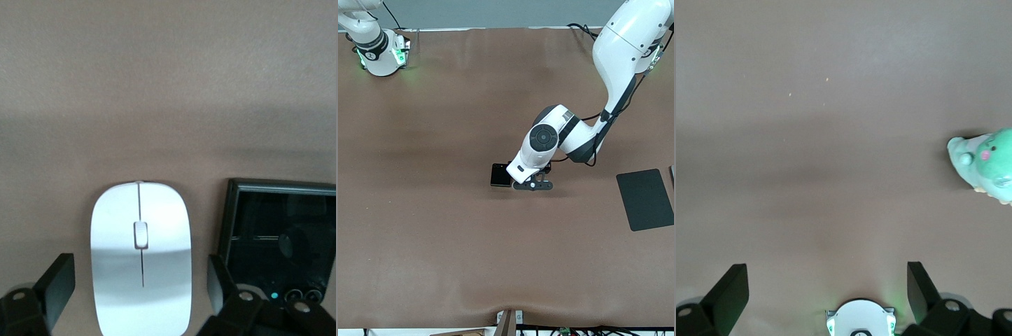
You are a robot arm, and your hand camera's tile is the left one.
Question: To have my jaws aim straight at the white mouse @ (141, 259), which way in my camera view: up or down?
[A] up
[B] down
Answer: A

